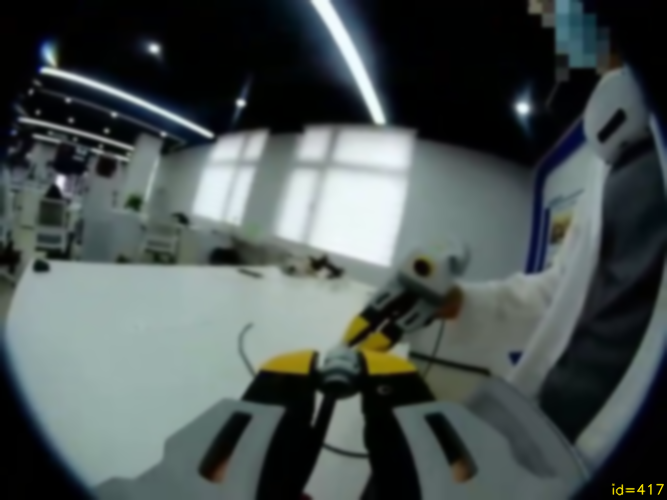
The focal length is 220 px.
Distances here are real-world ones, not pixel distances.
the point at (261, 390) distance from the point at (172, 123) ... 5.10 m.
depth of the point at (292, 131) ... 2.81 m.
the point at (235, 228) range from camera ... 3.05 m.
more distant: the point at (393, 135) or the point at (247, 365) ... The point at (393, 135).
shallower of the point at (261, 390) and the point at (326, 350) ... The point at (261, 390).
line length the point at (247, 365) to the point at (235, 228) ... 2.97 m.
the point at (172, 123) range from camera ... 2.95 m.
